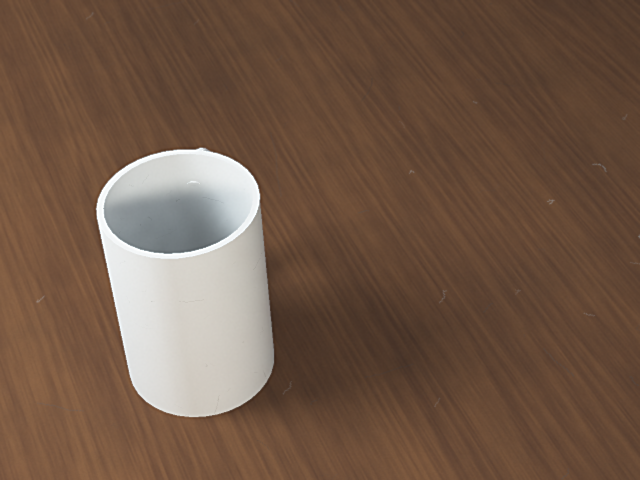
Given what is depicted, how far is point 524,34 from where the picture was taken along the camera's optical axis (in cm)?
90.1

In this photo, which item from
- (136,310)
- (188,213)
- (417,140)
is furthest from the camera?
(417,140)

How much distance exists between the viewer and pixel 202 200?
2.197 feet

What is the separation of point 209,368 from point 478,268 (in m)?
0.17

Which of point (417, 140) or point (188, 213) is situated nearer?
point (188, 213)

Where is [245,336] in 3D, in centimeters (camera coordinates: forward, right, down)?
(65.0, -3.6, 4.7)

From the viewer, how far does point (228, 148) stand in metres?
0.83

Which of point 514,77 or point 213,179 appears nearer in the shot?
point 213,179

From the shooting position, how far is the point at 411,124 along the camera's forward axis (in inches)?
32.90

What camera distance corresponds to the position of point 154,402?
26.61 inches

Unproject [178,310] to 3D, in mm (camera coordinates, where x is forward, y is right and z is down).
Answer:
(620, -65, 32)

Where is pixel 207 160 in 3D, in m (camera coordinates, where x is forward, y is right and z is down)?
(0.650, -0.054, -0.038)

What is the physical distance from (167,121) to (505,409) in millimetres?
304

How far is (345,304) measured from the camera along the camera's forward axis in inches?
28.57

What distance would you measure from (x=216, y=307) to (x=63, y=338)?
12.9 cm

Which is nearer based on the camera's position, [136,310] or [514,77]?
[136,310]

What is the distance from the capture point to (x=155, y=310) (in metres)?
0.62

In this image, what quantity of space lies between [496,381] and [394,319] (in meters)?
0.07

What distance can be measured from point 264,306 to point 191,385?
0.05 m

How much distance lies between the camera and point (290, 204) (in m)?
0.79

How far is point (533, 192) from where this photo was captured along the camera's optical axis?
2.577 ft

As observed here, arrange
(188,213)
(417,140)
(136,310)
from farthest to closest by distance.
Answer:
(417,140) → (188,213) → (136,310)

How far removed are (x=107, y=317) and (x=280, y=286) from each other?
9.5cm
